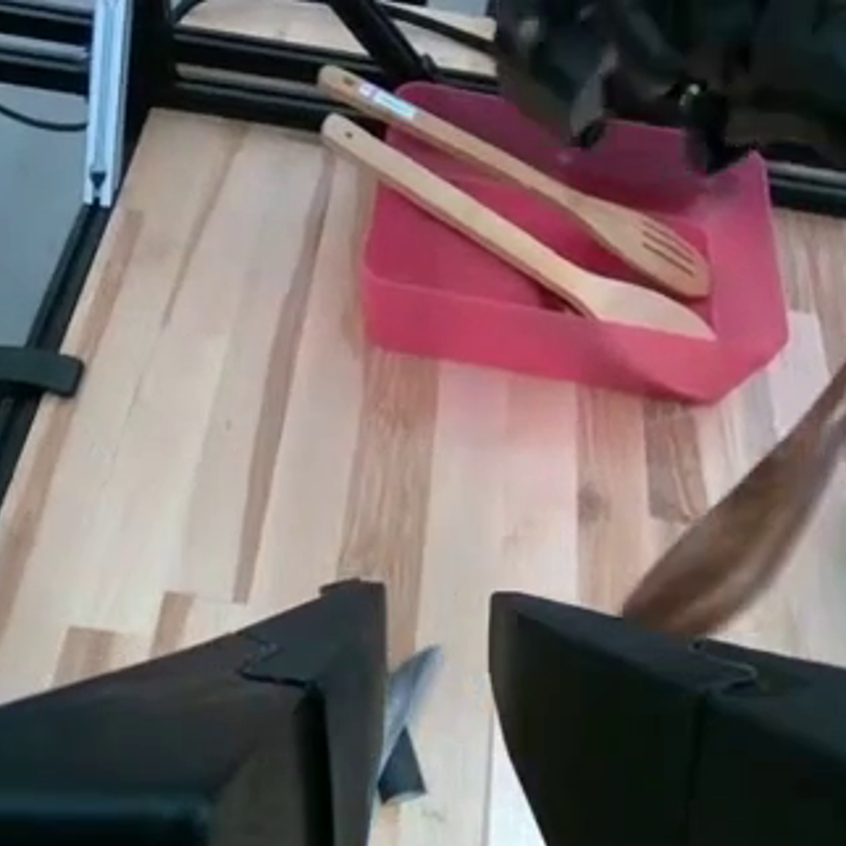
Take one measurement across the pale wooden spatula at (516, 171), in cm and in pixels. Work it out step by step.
Real size ≈ 29.1 cm
Edges: (332, 66), (709, 281)
Size in the image = √((709 − 332)² + (281 − 66)²) = 434 px
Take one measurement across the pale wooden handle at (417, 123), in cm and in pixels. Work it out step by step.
Real size ≈ 18.5 cm
Edges: (319, 74), (568, 199)
Size in the image = √((568 − 319)² + (199 − 74)²) = 279 px
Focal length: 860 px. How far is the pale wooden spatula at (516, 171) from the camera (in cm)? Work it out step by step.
Distance = focal length × real size / size in the image = 860 × 29.1 / 434 = 57.7 cm
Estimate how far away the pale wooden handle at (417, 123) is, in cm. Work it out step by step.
Distance = focal length × real size / size in the image = 860 × 18.5 / 279 = 57.0 cm
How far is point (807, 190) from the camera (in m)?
0.644
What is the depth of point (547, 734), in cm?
9.3
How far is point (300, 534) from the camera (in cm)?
47.4
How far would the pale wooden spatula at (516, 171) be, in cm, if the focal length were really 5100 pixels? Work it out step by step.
Distance = focal length × real size / size in the image = 5100 × 29.1 / 434 = 342.0 cm
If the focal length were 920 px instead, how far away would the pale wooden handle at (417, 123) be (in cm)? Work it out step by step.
Distance = focal length × real size / size in the image = 920 × 18.5 / 279 = 61.0 cm
